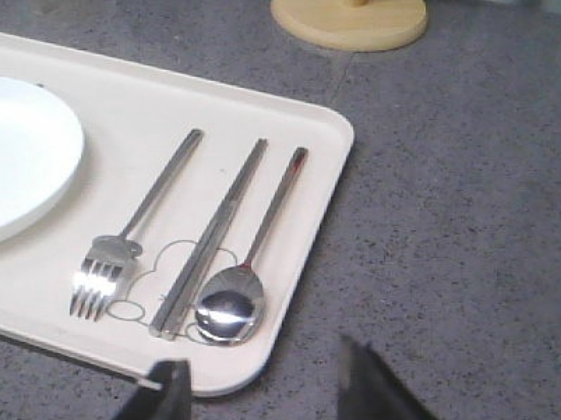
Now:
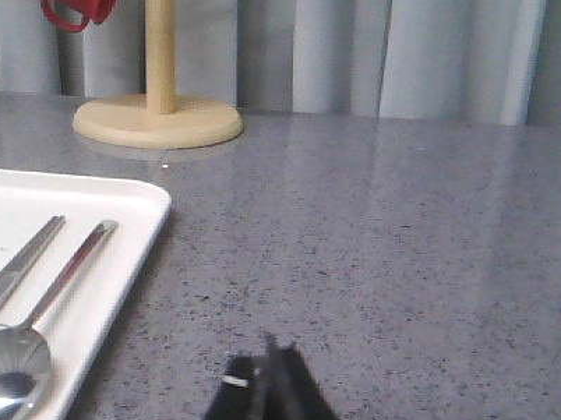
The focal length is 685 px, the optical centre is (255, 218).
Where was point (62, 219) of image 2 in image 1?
[265, 143]
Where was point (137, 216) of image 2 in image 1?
[325, 147]
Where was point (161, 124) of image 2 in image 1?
[351, 24]
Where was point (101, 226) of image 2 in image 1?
[296, 155]
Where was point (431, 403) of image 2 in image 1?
[531, 377]
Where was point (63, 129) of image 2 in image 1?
[263, 14]
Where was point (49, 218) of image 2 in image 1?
[256, 141]
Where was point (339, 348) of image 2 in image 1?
[471, 312]
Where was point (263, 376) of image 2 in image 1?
on the gripper
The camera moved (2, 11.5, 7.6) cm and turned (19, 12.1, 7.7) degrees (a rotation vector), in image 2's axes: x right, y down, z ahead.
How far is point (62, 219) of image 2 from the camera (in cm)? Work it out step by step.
Same point in image 1: (265, 143)
Lens distortion: small
With the camera's turn undone = (265, 143) rotated by (-19, -12.1, -7.7) degrees = (122, 384)
Parallax in y = 384 - 219 = 165 px
Pixels from centre = 384 - 218 = 166 px
Depth = (focal length * move down - pixels from centre * move ahead) / parallax = (685 * 11.5 - 166 * 7.6) / 165 = (7877.5 - 1261.6) / 165 = 6615.9 / 165 = 40.1 cm
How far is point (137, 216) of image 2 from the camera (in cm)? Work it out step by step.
Same point in image 1: (325, 147)
Lens distortion: small
With the camera's turn undone = (325, 147) rotated by (-19, -12.1, -7.7) degrees = (184, 378)
Parallax in y = 378 - 216 = 162 px
Pixels from centre = 378 - 218 = 160 px
Depth = (focal length * move down - pixels from centre * move ahead) / parallax = (685 * 11.5 - 160 * 7.6) / 162 = (7877.5 - 1216) / 162 = 6661.5 / 162 = 41.1 cm
